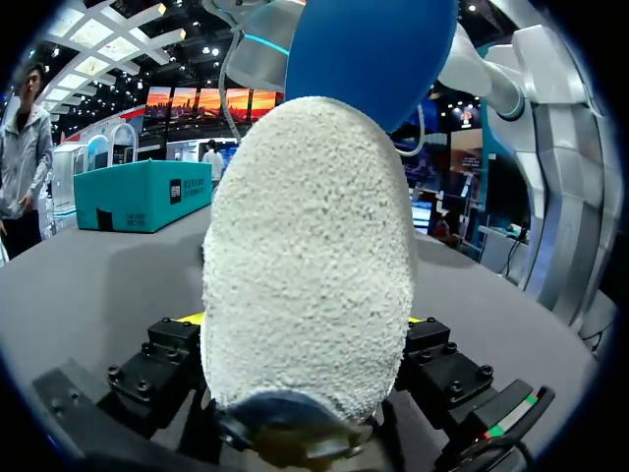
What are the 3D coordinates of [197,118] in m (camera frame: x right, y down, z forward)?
(-2.871, -3.031, 4.216)

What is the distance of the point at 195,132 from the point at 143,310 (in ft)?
18.625

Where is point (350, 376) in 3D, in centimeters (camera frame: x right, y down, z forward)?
(1.2, 3.9, 4.8)

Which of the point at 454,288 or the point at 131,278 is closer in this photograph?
the point at 131,278

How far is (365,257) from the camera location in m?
0.054

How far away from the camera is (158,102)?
3642 millimetres

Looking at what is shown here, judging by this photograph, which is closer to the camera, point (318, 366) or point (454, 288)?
point (318, 366)

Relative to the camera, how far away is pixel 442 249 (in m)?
0.358

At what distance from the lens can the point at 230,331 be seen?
0.163 ft

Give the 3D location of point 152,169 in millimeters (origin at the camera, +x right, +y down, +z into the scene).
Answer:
(-288, -122, 294)

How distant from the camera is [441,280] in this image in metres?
0.230

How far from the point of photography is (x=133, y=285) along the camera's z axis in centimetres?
16.1

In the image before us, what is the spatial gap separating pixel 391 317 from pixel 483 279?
30.3 centimetres

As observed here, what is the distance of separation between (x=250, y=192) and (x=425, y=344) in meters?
0.084

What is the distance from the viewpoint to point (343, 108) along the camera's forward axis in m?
0.059

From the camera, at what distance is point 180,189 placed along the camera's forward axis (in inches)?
16.62

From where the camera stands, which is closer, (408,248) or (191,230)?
(408,248)

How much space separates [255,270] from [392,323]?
41 millimetres

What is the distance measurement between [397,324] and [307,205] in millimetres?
43

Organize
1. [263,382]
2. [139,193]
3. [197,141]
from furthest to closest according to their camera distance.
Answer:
1. [197,141]
2. [139,193]
3. [263,382]

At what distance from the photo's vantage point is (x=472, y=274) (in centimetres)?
24.6

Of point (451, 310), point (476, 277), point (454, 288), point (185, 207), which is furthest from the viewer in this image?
point (185, 207)

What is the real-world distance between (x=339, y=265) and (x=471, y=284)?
11.03 inches
